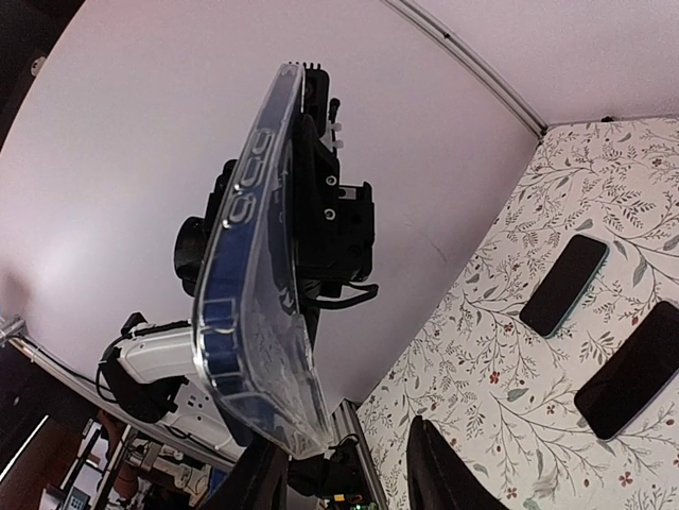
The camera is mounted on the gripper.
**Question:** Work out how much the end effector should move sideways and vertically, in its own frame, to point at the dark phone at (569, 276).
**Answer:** Right 29.6cm; down 11.3cm

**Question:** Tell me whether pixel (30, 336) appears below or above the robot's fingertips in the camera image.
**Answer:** Above

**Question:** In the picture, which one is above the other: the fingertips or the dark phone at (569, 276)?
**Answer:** The dark phone at (569, 276)

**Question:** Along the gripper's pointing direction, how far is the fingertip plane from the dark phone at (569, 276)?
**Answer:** 29.3cm

